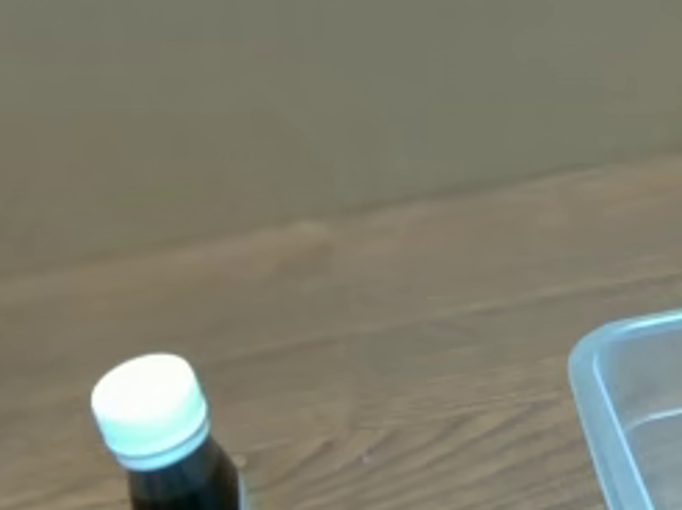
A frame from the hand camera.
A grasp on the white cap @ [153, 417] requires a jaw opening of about 29 millimetres.
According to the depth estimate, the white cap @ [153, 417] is 250 millimetres from the camera.
